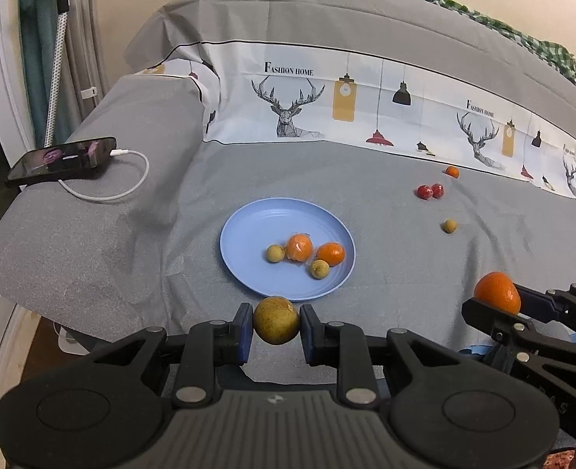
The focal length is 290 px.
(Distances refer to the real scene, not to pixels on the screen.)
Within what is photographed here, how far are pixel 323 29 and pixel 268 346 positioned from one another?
73.2 centimetres

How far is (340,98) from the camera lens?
0.710 m

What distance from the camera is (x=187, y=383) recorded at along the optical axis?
0.206ft

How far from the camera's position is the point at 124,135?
339 millimetres

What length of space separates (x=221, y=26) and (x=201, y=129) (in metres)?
0.309

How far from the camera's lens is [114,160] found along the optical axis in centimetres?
30.3

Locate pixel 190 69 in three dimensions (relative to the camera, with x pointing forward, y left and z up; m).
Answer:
(0.576, 0.226, 0.391)

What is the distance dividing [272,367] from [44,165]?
1.241 ft

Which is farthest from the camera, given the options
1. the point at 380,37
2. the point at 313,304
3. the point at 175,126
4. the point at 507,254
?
the point at 380,37

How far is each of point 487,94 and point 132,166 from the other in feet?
3.218

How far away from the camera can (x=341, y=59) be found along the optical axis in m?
0.656

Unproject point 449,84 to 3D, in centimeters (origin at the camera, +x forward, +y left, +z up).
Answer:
(67.8, -48.4, 44.5)

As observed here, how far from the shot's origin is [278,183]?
55.7cm

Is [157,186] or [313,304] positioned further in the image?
[313,304]

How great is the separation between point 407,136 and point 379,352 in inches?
31.26

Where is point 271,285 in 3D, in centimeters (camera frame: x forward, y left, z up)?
(38.8, 2.2, -6.8)

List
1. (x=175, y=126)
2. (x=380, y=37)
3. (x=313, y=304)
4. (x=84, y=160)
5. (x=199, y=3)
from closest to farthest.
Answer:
1. (x=84, y=160)
2. (x=313, y=304)
3. (x=175, y=126)
4. (x=199, y=3)
5. (x=380, y=37)

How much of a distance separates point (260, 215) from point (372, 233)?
0.194m

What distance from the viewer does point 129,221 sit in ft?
0.932

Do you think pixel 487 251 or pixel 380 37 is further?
pixel 380 37

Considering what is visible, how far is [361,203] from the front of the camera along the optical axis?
0.540 m

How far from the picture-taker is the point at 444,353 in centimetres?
7.6

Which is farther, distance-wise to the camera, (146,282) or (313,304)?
(313,304)
